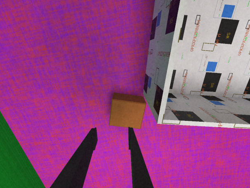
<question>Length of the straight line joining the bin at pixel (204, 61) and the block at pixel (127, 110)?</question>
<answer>13.4 centimeters</answer>
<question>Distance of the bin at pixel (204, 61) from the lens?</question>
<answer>18.4 centimeters</answer>
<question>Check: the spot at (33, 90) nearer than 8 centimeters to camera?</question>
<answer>No</answer>
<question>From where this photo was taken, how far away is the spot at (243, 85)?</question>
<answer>19.7 centimeters</answer>
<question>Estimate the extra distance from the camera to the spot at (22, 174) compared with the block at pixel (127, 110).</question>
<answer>20.6 centimeters</answer>
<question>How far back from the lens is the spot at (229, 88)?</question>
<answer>19.8 centimeters</answer>
